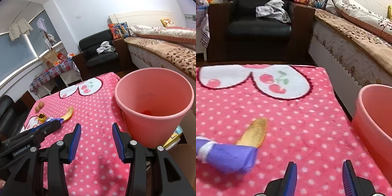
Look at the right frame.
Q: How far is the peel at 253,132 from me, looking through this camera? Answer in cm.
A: 22.6 cm
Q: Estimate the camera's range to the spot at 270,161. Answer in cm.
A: 20.7 cm
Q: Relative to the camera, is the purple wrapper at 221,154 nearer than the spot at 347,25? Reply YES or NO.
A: YES
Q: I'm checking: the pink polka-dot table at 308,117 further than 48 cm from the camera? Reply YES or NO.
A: NO
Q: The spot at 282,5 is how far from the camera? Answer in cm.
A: 155.6 cm
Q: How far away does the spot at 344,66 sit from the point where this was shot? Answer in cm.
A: 99.1 cm
